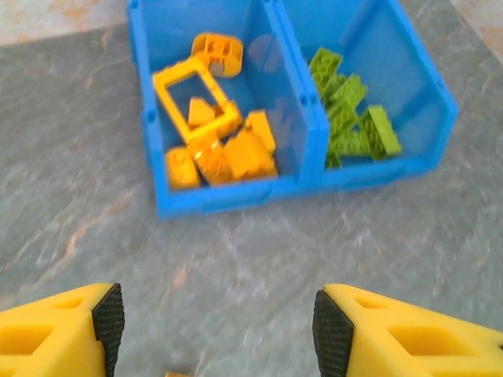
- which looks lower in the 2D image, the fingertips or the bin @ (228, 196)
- the fingertips
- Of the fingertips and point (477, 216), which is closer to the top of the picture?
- point (477, 216)
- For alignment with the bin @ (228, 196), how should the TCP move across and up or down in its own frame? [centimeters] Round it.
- 1 cm to the right, 12 cm down
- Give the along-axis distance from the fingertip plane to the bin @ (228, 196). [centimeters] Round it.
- 25 cm
